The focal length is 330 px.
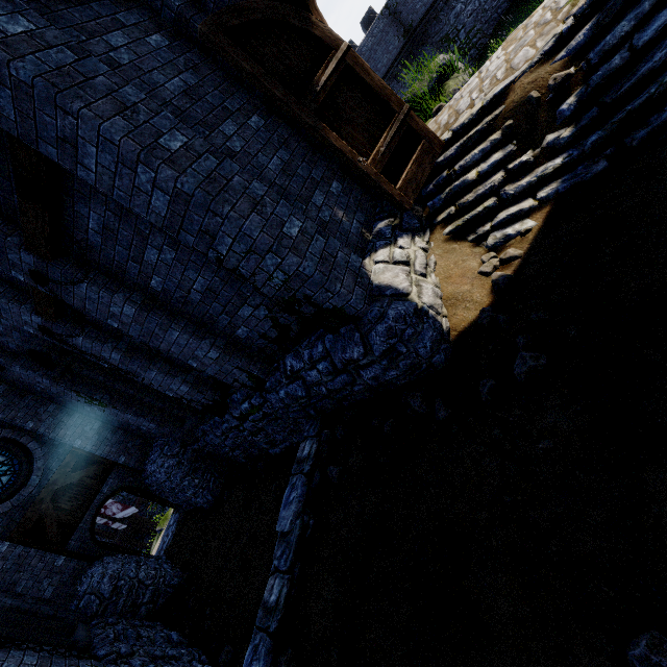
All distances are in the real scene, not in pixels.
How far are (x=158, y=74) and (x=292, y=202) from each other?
221 centimetres

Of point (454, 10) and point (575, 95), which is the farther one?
point (454, 10)

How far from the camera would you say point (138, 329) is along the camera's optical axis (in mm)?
5824

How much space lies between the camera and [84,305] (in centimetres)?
560

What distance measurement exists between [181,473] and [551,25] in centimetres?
1270

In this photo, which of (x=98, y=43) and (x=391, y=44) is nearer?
(x=98, y=43)

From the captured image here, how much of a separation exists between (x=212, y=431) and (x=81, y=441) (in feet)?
18.9

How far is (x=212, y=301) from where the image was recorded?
17.1 ft

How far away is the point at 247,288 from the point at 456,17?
30617 millimetres

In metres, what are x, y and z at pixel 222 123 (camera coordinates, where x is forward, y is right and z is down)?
(4.50, -1.50, -2.83)

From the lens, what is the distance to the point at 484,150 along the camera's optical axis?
5.02m

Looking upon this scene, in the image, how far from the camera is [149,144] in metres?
3.29

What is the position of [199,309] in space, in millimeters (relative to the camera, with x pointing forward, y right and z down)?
(5441, -2185, -400)

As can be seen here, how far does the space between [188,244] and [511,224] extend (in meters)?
4.21

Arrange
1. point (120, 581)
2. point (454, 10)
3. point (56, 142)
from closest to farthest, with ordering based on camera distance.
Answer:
point (56, 142)
point (120, 581)
point (454, 10)

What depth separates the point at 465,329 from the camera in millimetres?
4180

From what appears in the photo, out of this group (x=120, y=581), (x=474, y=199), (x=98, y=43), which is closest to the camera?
(x=98, y=43)

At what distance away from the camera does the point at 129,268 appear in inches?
198

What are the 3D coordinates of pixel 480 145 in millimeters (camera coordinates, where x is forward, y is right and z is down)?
(5094, 2252, -2873)

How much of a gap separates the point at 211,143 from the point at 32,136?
5.76 feet

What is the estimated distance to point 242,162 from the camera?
4406mm

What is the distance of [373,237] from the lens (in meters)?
5.36

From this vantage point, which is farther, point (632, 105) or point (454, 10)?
point (454, 10)
